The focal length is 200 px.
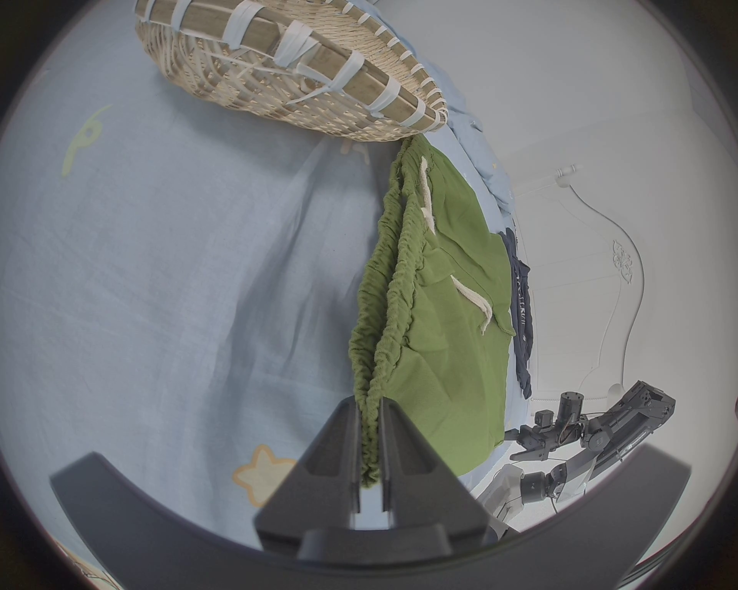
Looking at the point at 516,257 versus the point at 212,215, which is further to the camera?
the point at 516,257

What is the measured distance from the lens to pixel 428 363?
119mm

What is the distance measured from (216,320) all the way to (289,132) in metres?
0.137

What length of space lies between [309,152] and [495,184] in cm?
83.5

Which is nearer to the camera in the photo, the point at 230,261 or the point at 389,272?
the point at 230,261

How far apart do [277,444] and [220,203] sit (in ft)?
0.425

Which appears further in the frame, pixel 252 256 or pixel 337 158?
pixel 337 158

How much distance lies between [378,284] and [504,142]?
1997 mm

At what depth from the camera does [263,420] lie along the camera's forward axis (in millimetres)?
83

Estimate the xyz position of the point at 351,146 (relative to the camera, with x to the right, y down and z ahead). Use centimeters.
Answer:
(-1.6, -13.7, 15.6)

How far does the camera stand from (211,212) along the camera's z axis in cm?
8.0

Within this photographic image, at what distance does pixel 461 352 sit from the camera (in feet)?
0.457

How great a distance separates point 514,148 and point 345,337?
2086 millimetres

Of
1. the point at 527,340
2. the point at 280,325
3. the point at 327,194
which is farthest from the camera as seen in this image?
the point at 527,340

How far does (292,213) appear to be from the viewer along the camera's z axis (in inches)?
4.40

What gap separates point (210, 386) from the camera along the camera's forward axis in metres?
0.070

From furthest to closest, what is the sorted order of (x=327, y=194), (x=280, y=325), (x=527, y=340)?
(x=527, y=340) → (x=327, y=194) → (x=280, y=325)

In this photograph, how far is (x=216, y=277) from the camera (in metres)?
0.080

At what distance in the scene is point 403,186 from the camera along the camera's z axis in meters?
0.133

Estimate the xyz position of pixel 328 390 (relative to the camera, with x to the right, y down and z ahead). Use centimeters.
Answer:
(-2.4, 5.7, 11.0)

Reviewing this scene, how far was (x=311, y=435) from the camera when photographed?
0.319 ft

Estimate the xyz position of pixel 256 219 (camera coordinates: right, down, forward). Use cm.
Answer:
(-6.2, -4.1, 9.6)

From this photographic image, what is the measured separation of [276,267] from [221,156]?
0.075 meters
